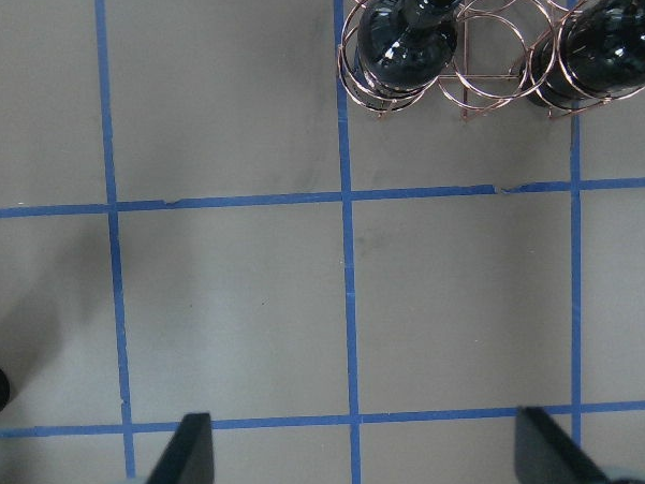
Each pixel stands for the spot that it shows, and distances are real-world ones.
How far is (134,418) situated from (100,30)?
0.406 meters

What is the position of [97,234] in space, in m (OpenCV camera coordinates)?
(-0.235, -0.008, 0.520)

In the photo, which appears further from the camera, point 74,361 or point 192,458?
point 74,361

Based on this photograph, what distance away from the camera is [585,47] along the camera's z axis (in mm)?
362

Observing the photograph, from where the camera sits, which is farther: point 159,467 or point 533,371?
point 533,371

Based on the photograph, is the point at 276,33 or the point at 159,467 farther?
the point at 276,33

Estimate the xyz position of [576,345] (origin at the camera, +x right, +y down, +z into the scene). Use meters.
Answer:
(0.270, 0.109, 0.524)

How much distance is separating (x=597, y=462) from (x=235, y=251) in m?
0.452

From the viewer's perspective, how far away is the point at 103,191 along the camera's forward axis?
0.516m

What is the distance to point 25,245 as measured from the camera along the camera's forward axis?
1.712ft

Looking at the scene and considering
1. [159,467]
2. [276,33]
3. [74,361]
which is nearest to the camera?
[159,467]

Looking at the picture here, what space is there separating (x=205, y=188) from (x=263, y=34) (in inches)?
6.56

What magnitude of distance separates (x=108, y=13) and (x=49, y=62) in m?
0.079

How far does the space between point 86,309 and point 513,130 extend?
483mm

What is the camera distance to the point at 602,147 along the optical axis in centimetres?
50.5

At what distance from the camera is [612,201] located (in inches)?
20.08

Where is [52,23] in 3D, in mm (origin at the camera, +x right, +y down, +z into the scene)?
(-275, -223, 501)

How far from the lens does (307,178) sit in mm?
512

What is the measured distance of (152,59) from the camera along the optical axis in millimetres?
503

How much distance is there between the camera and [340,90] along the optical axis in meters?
0.504

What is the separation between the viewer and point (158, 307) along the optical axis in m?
0.526

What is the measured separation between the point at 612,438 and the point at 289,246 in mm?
406

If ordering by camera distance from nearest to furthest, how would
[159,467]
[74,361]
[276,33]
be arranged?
[159,467] → [276,33] → [74,361]
